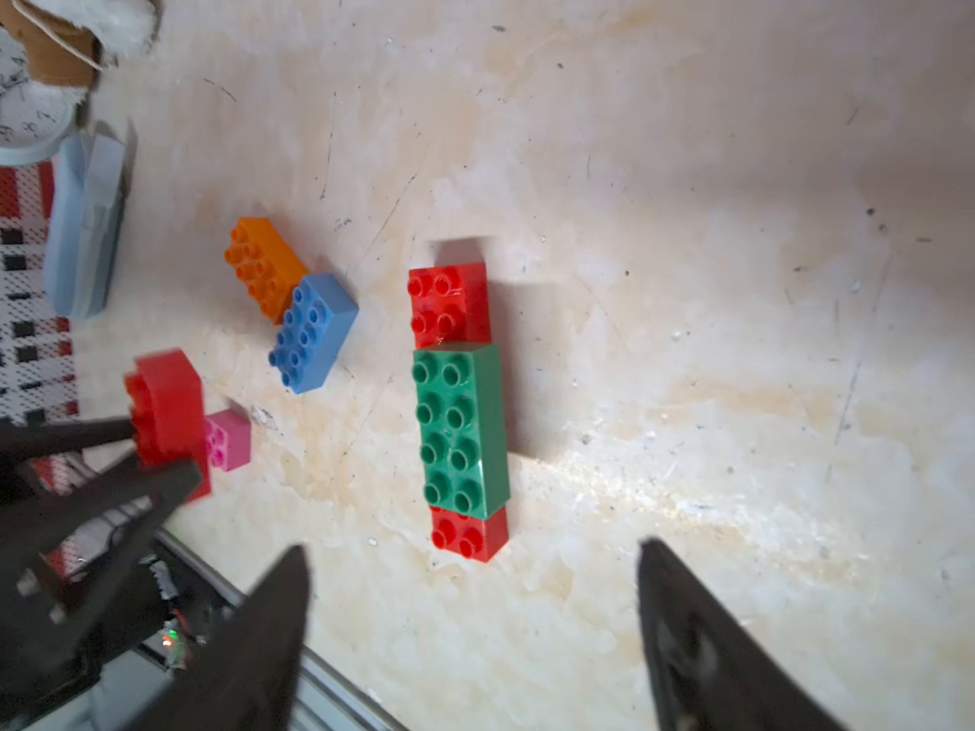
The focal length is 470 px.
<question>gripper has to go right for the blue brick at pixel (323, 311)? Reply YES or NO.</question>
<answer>NO</answer>
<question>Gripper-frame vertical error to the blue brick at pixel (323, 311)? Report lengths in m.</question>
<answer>Shift 0.031 meters down.</answer>
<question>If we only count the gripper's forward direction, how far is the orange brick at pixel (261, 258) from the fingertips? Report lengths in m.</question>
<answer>Around 0.214 meters forward.</answer>
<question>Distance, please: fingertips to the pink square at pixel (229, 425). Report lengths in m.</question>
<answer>I'd put it at 0.316 meters.</answer>
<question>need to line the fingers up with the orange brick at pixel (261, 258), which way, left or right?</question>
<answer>I'm going with left.</answer>
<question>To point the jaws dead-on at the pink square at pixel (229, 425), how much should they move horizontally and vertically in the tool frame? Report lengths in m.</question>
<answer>You'd move 0.179 meters left and 0.143 meters down.</answer>
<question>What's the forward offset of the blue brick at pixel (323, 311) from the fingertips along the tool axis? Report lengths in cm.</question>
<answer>It's 17.3 centimeters.</answer>
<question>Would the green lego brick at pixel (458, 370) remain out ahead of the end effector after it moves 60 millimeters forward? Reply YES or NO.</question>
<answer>YES</answer>
